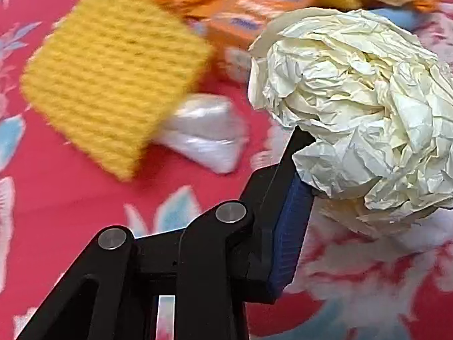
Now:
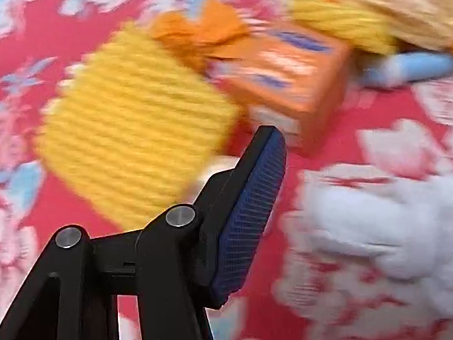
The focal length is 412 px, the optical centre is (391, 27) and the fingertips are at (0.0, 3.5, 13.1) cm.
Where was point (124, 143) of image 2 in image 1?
[107, 77]
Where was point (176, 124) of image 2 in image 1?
[156, 60]
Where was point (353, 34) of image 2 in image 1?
out of view
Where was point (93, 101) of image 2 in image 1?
[79, 40]
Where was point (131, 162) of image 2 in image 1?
[112, 94]
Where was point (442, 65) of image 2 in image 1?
[404, 21]
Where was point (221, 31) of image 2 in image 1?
out of view
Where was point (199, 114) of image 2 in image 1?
[177, 51]
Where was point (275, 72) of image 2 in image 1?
[248, 15]
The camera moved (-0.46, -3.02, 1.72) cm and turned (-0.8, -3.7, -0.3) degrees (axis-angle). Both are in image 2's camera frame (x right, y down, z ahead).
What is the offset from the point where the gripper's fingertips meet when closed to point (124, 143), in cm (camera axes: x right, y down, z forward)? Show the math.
In image 1: (107, 77)
Lens distortion: too large to triangulate
Depth ≈ 14.6 cm
Right of the camera ≈ -11.5 cm
Down from the camera ≈ 5.0 cm
Offset = (right, down, depth) - fingertips = (-11.5, 5.0, 14.6) - (0.0, 3.5, 13.1) = (-11.5, 1.5, 1.5) cm
Is that point where the fingertips would close? no
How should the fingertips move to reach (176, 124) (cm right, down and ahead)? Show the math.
In image 1: (156, 60)
Lens distortion: too large to triangulate
Depth ≈ 16.0 cm
Right of the camera ≈ -9.5 cm
Down from the camera ≈ 4.2 cm
Offset = (right, down, depth) - fingertips = (-9.5, 4.2, 16.0) - (0.0, 3.5, 13.1) = (-9.5, 0.7, 2.9) cm
Is that point where the fingertips would close? no
